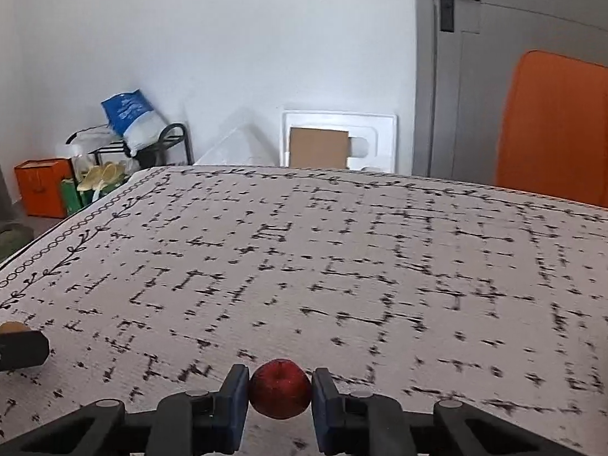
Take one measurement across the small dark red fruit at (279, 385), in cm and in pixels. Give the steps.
Actual span ≈ 1.9 cm
Endpoints: (279, 358), (279, 419)
Span in the image = 419 - 358 = 61 px
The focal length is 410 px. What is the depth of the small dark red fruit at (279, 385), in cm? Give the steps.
Depth = focal length * actual span / span in the image = 410 * 1.9 / 61 = 12.8 cm
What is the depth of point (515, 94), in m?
0.49
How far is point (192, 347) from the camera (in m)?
0.22
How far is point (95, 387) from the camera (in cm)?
20.1
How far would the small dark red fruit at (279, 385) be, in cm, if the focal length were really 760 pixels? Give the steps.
Depth = focal length * actual span / span in the image = 760 * 1.9 / 61 = 23.7 cm
